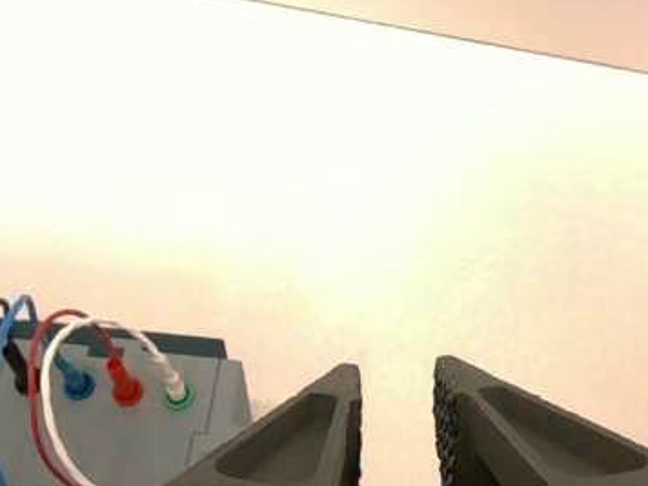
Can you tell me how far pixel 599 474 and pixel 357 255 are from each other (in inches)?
16.24

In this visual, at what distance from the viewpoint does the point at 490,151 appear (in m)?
0.552

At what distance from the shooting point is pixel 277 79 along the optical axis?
1.943ft

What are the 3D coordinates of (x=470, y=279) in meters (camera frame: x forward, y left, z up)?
(0.491, -0.094, -0.023)

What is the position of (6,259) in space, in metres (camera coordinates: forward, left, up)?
(0.498, 0.201, -0.011)

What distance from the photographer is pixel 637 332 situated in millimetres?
470

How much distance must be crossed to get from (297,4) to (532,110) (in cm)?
20.9

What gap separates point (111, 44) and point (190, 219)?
18.7 cm

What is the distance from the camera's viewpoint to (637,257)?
501 millimetres

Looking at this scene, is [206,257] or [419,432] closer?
[419,432]

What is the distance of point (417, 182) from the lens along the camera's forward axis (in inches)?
21.09

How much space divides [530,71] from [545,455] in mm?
548

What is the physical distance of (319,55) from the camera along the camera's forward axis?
60.7cm

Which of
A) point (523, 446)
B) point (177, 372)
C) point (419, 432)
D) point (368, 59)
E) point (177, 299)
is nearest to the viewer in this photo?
point (523, 446)

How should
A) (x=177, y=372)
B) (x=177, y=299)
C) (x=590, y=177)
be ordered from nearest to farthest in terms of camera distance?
(x=177, y=372) < (x=177, y=299) < (x=590, y=177)

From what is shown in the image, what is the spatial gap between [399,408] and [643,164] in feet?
0.859

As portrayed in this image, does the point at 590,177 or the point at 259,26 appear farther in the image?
the point at 259,26

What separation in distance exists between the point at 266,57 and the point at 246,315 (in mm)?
230

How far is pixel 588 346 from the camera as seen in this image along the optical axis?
464 millimetres

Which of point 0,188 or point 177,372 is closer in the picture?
point 177,372

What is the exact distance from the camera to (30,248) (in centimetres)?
50.3

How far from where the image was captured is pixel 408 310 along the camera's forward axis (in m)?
0.478

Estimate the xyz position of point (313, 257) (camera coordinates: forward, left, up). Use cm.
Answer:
(49.9, 0.6, -1.0)
